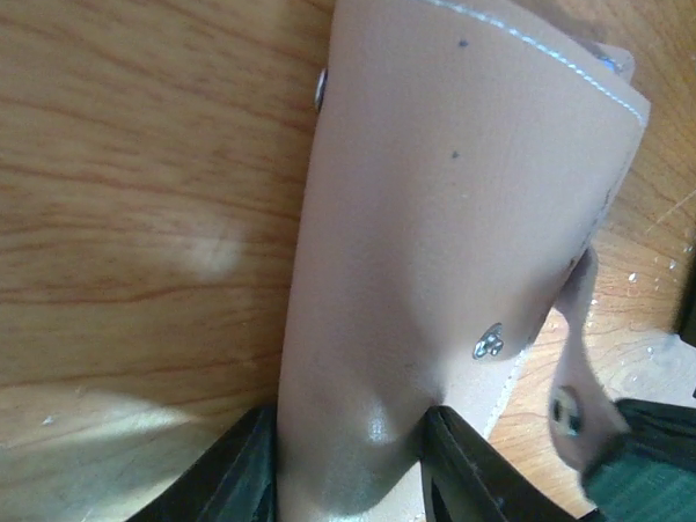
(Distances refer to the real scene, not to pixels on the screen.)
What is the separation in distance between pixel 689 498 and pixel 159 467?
0.091 m

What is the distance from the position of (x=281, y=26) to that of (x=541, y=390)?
0.168 m

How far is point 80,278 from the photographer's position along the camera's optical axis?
6.2 cm

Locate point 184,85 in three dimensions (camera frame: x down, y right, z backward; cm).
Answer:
(-2.3, -2.2, -6.0)

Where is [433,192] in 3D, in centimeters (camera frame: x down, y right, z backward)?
(-0.9, 1.2, -6.3)

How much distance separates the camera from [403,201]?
0.203 feet

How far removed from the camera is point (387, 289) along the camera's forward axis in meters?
0.066

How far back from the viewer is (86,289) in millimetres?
63

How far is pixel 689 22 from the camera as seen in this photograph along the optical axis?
0.128m

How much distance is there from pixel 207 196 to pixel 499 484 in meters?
0.059

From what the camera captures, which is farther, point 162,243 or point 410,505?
point 410,505

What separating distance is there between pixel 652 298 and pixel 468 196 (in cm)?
19.5

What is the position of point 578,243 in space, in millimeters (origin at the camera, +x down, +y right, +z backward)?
(-4, 48, -94)

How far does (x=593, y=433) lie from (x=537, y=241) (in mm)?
36

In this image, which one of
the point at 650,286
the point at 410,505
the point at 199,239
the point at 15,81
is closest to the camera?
the point at 15,81

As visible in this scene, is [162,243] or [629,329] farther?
[629,329]

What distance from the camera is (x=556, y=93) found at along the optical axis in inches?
2.62

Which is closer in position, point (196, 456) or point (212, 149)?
point (212, 149)

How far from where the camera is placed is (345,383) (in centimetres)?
7.0

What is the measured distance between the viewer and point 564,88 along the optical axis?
0.220 feet

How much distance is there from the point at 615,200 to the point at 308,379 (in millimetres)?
127

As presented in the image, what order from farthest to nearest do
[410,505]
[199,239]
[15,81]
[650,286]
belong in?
[650,286] > [410,505] > [199,239] > [15,81]

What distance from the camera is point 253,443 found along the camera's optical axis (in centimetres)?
7.6
